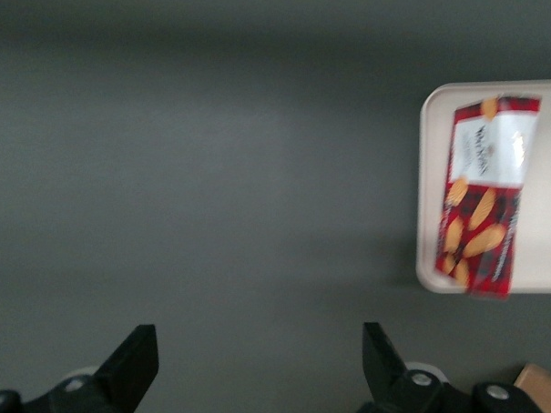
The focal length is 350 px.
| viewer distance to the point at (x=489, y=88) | 0.44 metres. |
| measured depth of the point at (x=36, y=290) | 0.52 metres. |
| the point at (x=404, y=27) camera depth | 0.45 metres. |
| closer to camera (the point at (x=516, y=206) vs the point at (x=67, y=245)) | The point at (x=516, y=206). |
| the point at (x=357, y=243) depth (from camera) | 0.48 metres. |
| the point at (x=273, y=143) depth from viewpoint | 0.47 metres. |
